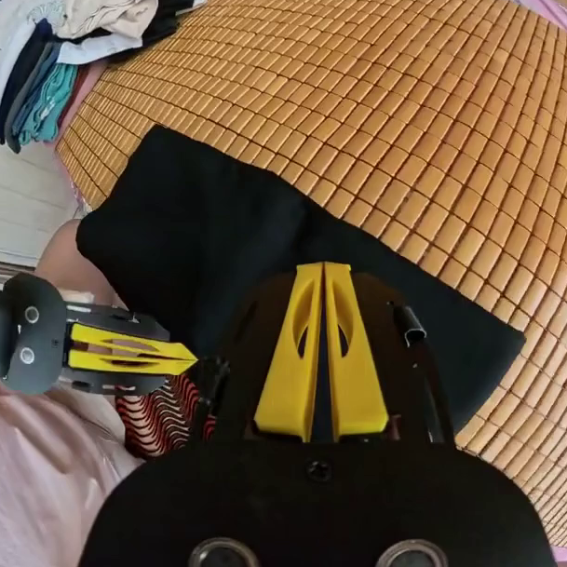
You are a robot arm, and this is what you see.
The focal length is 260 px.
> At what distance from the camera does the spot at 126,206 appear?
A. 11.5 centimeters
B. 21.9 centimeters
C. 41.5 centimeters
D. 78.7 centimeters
C
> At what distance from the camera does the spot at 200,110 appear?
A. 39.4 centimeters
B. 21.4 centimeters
A
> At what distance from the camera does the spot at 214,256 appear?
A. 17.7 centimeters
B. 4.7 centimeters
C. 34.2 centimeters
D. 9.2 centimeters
C
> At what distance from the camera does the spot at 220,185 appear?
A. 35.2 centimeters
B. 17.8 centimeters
A
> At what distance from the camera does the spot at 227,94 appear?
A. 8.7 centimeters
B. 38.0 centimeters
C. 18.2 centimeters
B
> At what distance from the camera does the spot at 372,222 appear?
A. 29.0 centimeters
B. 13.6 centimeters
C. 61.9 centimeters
A
